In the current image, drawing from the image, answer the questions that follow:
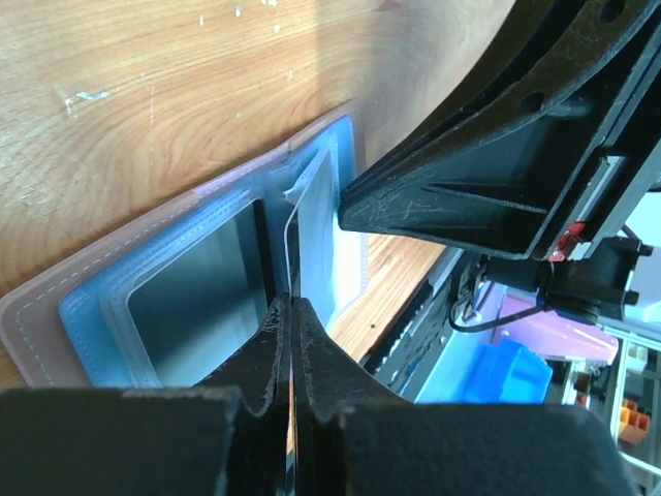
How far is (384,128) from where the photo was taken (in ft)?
0.745

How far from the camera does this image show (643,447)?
406.8 centimetres

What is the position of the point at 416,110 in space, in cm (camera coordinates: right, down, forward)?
(4.8, -7.8, 25.8)

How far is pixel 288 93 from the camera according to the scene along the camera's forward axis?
0.154 meters

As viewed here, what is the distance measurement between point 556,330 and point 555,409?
898 millimetres

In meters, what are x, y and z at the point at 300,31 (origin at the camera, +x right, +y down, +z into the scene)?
(-0.011, -0.073, 0.151)

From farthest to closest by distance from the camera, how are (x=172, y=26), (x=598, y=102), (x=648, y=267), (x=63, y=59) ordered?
1. (x=648, y=267)
2. (x=598, y=102)
3. (x=172, y=26)
4. (x=63, y=59)

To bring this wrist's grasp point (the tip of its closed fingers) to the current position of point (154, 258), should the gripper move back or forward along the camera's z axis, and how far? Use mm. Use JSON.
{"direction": "back", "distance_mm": 32}

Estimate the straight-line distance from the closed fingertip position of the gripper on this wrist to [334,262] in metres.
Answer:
0.054

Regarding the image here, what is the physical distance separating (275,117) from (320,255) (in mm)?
61

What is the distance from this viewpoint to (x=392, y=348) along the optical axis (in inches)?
13.71

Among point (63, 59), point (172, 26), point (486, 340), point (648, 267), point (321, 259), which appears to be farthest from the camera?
point (486, 340)

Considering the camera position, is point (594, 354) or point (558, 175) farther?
point (594, 354)

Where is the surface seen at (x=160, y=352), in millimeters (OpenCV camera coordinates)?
(-50, 31, 127)

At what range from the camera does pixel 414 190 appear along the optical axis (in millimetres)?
177

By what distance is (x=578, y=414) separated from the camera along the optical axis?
0.035m

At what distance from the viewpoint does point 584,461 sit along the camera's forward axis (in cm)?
3.2

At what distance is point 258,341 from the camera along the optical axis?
0.326ft

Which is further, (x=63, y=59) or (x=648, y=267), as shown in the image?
(x=648, y=267)

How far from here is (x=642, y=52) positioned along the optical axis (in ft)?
0.466

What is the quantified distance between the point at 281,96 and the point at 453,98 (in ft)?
0.237

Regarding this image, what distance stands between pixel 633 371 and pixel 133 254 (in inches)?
219.17

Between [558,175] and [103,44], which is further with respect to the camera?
[558,175]

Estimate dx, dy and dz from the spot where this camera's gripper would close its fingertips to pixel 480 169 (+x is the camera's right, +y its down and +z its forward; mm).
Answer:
(70, -49, 27)

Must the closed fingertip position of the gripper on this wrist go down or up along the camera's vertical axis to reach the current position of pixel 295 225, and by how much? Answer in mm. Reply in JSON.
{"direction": "up", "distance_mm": 27}

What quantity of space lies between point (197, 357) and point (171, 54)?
0.296ft

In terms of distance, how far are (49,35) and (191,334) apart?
3.45 inches
